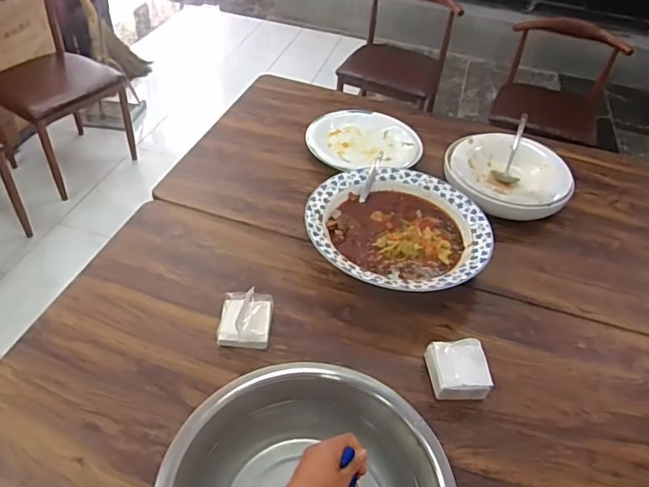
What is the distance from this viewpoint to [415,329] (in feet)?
3.215

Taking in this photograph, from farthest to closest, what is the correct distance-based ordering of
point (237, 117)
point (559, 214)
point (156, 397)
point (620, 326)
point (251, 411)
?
point (237, 117) > point (559, 214) > point (620, 326) > point (156, 397) > point (251, 411)

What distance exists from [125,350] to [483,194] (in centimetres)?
83.1

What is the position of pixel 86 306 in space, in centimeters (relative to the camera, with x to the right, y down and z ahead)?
(-43.8, 11.6, 95.7)

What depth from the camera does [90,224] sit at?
6.802ft

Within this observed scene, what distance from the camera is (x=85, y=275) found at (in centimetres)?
100.2

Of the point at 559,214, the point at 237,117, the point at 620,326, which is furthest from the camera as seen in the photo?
the point at 237,117

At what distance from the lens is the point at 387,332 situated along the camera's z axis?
0.979 m

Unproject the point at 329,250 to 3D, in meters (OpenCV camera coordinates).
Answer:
(0.010, 0.013, 0.998)

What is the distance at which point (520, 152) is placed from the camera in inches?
52.06

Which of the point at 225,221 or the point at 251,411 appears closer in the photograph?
the point at 251,411

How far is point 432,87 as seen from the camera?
2459 millimetres

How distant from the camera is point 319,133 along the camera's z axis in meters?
1.375

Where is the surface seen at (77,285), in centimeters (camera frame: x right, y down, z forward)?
(-46.9, 7.9, 98.6)

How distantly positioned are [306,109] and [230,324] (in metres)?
0.831

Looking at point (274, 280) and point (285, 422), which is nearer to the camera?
point (285, 422)

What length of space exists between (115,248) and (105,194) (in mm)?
1335

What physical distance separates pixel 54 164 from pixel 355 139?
1373 mm

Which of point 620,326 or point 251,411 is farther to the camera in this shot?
point 620,326

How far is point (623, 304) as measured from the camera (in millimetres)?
1083

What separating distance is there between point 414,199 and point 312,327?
0.407 metres

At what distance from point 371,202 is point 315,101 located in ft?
1.756

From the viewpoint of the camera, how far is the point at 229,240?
112.2 cm
